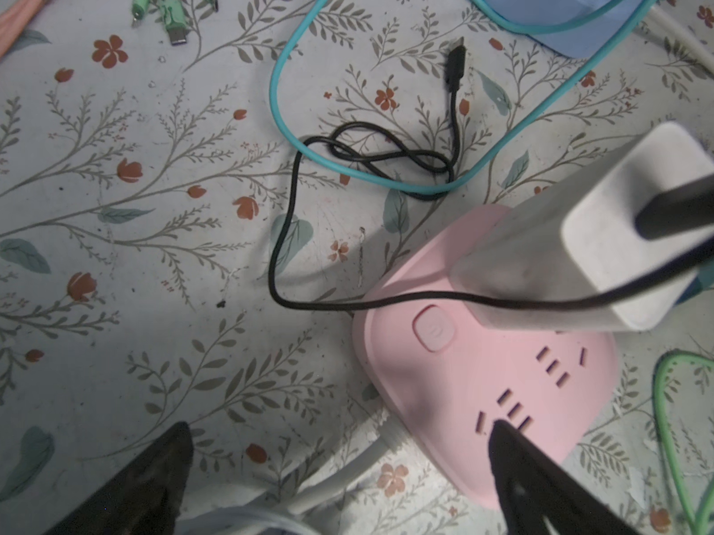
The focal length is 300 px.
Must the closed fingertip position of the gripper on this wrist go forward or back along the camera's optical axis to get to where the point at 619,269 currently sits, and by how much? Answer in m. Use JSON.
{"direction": "back", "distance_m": 0.017}

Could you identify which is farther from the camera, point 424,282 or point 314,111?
point 314,111

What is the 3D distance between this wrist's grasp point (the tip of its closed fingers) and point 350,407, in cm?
4.8

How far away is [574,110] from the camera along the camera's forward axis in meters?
0.20

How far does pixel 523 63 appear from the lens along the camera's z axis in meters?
0.20

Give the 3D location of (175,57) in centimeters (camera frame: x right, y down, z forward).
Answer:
(-9.4, -10.1, 14.9)

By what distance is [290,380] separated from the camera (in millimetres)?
137

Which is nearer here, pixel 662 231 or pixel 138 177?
pixel 662 231

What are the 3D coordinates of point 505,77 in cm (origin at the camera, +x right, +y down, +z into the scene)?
(9.1, -11.0, 19.1)

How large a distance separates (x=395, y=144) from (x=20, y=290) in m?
0.18

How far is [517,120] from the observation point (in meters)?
0.19

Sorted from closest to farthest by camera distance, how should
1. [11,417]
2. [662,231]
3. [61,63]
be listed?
1. [662,231]
2. [11,417]
3. [61,63]

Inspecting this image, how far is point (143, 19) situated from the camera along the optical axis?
14.9 centimetres

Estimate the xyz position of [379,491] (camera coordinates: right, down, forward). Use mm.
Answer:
(10, 95, 138)

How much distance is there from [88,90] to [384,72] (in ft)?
0.50

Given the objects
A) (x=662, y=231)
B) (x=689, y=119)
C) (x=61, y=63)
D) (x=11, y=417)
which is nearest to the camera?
(x=662, y=231)

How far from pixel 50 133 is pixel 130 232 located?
5.8 cm

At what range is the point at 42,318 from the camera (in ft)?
0.39

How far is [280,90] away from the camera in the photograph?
15.9 cm

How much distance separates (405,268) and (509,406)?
0.217ft

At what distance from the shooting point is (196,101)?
14.8 centimetres

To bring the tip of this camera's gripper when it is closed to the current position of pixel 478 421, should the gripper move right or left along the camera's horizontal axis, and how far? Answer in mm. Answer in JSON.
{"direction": "right", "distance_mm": 54}

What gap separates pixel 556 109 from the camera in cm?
19.5

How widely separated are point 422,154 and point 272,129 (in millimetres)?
81

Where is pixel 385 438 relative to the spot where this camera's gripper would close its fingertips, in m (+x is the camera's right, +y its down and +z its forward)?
(0.019, 0.024, 0.047)

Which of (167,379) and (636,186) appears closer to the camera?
(636,186)

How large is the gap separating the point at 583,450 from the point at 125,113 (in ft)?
0.92
